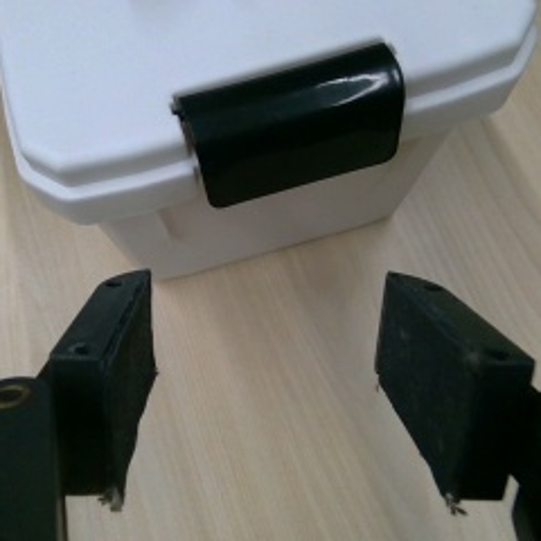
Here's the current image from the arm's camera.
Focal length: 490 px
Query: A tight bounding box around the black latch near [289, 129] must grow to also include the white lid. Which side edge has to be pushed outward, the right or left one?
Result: left
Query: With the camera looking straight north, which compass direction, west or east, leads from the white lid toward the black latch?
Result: east
